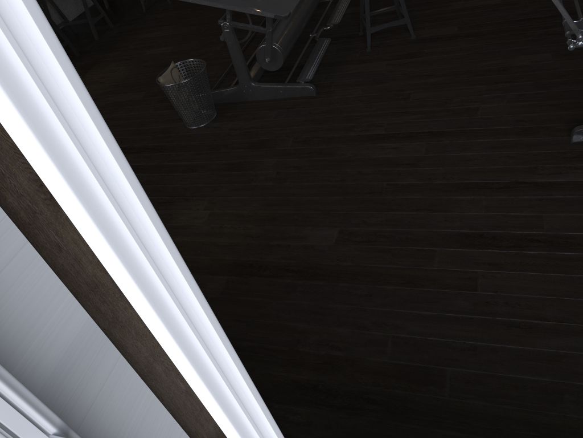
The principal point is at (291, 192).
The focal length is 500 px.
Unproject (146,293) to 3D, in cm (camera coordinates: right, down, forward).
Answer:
(-7, 5, 23)

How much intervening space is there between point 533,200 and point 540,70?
1.15 metres

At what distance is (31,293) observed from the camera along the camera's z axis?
619 mm

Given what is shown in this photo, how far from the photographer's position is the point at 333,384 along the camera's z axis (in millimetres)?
1795

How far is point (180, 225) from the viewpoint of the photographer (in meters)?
2.71

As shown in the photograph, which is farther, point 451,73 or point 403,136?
point 451,73

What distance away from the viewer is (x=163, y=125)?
12.0 ft

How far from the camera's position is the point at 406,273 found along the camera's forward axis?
2.08m

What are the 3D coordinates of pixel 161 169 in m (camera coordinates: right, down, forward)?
(-0.83, -0.15, 3.21)

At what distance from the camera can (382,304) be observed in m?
2.00

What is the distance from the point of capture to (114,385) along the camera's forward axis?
2.47ft

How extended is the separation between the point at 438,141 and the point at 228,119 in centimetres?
147

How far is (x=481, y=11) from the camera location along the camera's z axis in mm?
3765

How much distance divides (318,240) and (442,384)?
87cm

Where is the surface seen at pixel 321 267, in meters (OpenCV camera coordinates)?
(0.13, 0.33, 2.23)

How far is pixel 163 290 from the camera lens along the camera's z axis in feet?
0.80

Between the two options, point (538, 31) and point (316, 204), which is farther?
point (538, 31)

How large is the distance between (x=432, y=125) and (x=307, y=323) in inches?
55.3

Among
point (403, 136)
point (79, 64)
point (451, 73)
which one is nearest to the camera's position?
point (403, 136)

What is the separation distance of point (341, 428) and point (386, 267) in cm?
69

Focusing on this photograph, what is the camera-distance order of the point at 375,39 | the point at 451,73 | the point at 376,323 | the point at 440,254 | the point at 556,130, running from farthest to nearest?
the point at 375,39 > the point at 451,73 > the point at 556,130 > the point at 440,254 > the point at 376,323

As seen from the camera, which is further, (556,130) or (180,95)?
(180,95)

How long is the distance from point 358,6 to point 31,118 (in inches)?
182
